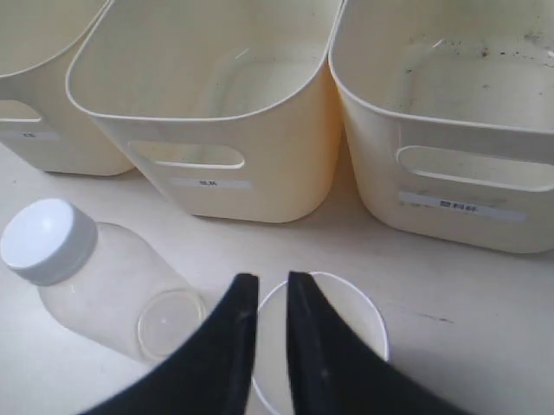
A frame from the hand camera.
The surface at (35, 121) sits 14 inches from the camera.
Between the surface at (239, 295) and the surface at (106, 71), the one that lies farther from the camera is the surface at (106, 71).
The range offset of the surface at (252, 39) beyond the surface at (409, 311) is 7 inches.
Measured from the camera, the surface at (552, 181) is 13 inches away.
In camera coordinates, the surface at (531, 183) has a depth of 13 inches.
